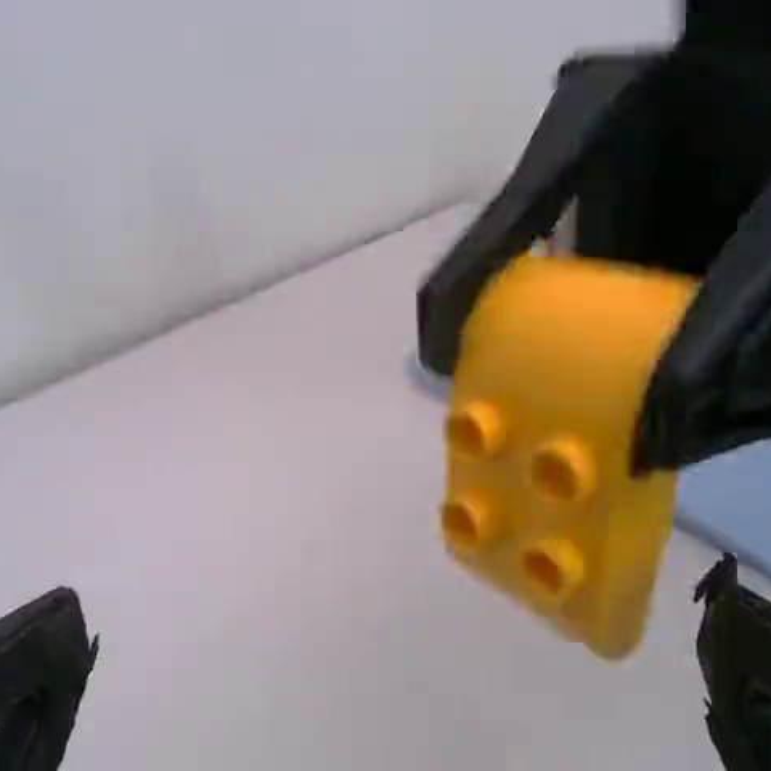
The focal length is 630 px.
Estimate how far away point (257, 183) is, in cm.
59.0
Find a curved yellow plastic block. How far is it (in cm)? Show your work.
Position in the image: (546, 513)
Edges: (544, 616), (580, 259)
Apparent span = sqrt((580 - 544)^2 + (616 - 259)^2) = 359 px
True span ≈ 5.4 cm
Depth = focal length * true span / apparent span = 630 * 5.4 / 359 = 9.5 cm
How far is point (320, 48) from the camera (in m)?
0.573
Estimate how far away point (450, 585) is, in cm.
40.1
